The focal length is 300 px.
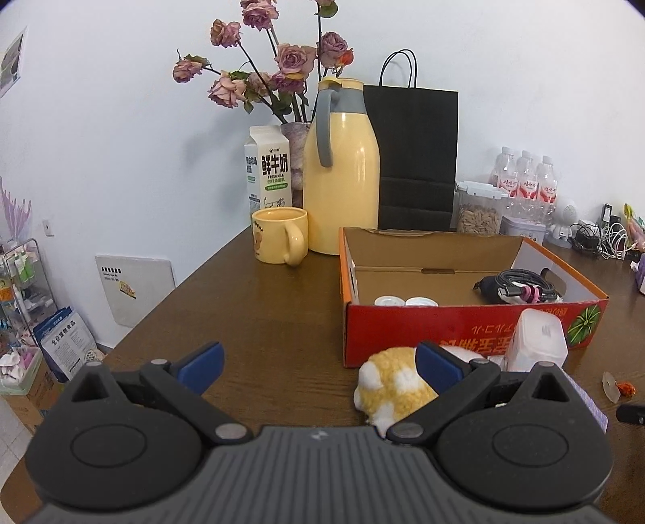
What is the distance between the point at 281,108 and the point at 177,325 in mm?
472

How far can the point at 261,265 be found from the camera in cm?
49.9

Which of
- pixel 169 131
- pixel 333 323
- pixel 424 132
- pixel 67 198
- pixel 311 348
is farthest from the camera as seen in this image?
pixel 67 198

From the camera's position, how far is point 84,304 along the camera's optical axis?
1.11 m

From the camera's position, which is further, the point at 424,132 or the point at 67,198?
the point at 67,198

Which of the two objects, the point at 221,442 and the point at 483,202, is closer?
the point at 221,442

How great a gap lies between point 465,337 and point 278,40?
0.76 m

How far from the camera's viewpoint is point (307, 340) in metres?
0.32

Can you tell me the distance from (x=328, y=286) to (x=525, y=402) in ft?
1.22

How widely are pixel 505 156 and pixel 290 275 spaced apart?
1.932 feet

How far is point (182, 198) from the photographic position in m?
0.82

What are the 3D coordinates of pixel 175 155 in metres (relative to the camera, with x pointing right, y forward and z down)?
(-0.423, 0.764, -0.332)

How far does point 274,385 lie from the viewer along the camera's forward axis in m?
0.26

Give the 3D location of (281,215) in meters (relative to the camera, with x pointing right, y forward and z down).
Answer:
(-0.070, 0.546, -0.099)

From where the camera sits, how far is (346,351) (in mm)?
263

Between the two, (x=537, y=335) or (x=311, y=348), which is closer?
(x=537, y=335)

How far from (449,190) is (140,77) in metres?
0.94

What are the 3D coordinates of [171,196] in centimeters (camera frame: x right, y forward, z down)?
(-45.3, 81.8, -22.3)

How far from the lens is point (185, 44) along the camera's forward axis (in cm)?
61.7

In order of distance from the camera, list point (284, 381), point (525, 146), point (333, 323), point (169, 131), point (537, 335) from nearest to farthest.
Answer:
point (537, 335)
point (284, 381)
point (333, 323)
point (525, 146)
point (169, 131)

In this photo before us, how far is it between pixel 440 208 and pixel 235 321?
1.558ft

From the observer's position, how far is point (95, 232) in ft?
3.04

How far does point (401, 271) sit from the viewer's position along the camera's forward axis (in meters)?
0.47
